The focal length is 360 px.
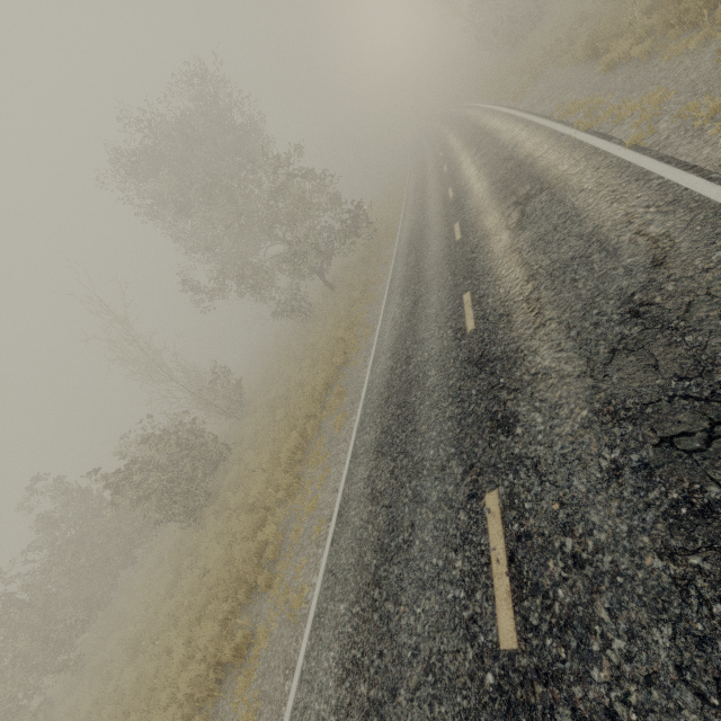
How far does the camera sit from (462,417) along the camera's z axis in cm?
554

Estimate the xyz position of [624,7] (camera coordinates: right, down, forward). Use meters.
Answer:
(9.35, -12.50, 12.76)

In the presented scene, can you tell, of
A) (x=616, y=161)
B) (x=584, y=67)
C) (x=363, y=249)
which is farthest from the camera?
(x=363, y=249)

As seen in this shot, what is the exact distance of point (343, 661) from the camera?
456 cm

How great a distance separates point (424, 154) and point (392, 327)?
2851cm

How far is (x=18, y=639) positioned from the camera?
1476 cm

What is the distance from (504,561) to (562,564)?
59 centimetres

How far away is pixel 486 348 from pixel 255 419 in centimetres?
1607

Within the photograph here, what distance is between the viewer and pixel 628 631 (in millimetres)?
2596

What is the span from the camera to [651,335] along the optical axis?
154 inches

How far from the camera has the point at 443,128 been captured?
109 feet

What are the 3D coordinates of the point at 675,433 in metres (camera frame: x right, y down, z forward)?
(2.75, 0.64, 3.15)

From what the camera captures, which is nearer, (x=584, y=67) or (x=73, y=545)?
(x=584, y=67)

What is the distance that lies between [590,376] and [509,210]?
253 inches

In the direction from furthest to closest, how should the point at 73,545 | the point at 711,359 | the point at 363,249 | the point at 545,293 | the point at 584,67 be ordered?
the point at 363,249, the point at 73,545, the point at 584,67, the point at 545,293, the point at 711,359

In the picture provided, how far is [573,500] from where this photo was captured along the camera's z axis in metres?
3.46

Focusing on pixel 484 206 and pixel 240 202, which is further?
pixel 240 202

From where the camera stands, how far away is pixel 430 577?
4223mm

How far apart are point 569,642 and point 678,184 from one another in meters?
5.95

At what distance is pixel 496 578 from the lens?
358 centimetres

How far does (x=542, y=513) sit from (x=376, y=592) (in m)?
2.52

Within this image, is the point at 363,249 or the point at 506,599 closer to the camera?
the point at 506,599
